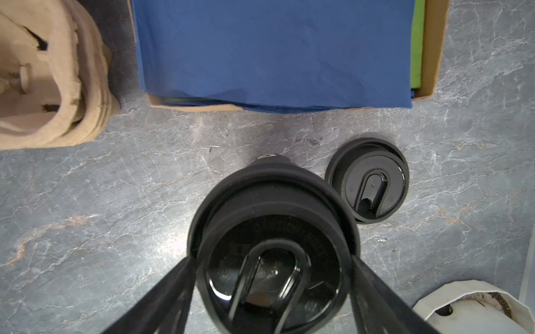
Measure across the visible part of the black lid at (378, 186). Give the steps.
Physical span ~ 8.3 cm
Edges: (346, 143), (396, 210)
Span in the image = sqrt((396 - 346)**2 + (210 - 143)**2) = 84 px
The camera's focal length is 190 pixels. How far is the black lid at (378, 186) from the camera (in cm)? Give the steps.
Distance from the camera = focal length * physical span / span in the image = 190 * 8.3 / 84 = 18.8 cm
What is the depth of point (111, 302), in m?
0.226
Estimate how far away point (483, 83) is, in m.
0.194
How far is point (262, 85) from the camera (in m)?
0.142
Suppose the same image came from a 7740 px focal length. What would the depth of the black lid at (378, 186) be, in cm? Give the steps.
Distance from the camera = focal length * physical span / span in the image = 7740 * 8.3 / 84 = 764.8 cm
